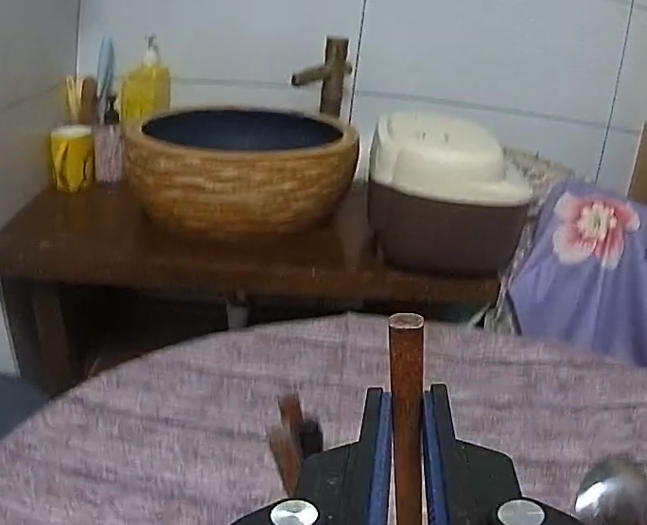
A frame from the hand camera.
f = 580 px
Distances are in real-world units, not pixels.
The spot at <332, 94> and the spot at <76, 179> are 51.0 centimeters apart.
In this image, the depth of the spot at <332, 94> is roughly 106.6 centimeters.
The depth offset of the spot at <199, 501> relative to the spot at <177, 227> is -42.6 centimeters.
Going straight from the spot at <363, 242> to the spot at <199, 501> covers 54.0 centimeters.
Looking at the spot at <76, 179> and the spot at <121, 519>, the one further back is the spot at <76, 179>.
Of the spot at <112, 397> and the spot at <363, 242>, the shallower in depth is the spot at <112, 397>.
